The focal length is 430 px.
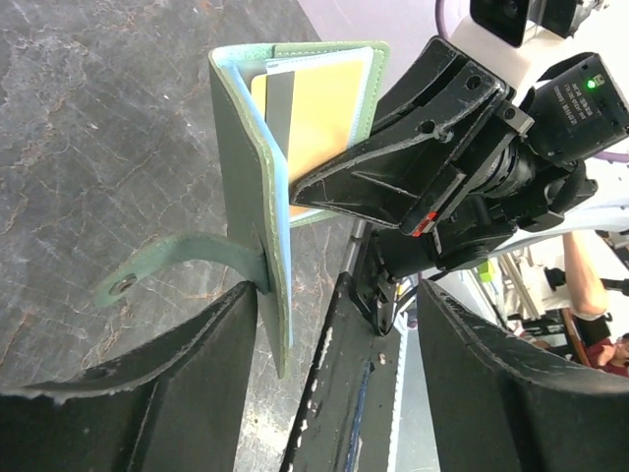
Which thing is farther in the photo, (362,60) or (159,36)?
(159,36)

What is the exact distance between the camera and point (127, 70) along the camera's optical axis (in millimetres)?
288

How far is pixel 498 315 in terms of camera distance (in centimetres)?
97.0

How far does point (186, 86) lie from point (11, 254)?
0.190m

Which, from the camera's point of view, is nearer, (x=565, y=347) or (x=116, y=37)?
(x=116, y=37)

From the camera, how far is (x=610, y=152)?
14.06 inches

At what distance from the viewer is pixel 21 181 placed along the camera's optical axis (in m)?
0.207

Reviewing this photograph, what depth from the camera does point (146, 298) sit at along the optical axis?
239 mm

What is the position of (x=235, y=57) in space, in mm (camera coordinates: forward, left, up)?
(156, 29, 65)

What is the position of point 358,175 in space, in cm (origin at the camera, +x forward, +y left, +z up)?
(22.6, -2.4, 3.2)

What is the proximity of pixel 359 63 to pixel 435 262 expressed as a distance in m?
0.300

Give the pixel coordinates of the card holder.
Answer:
[248,177]

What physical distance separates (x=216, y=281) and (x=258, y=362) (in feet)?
0.204

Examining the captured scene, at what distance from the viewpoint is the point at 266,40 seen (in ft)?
1.573

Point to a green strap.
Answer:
[167,260]

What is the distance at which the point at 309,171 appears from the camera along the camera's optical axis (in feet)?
0.705

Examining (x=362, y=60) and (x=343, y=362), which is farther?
(x=343, y=362)

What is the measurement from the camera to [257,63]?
0.534ft

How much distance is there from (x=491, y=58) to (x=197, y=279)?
0.217 metres
